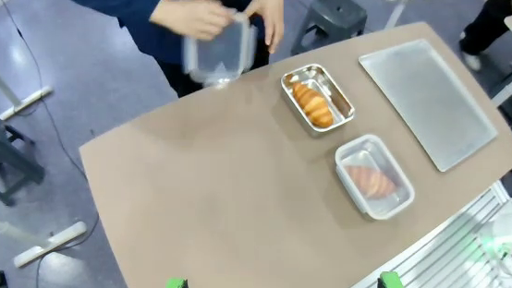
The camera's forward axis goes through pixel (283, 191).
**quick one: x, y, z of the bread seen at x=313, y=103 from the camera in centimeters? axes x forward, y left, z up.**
(79.4, -7.3, 21.3)

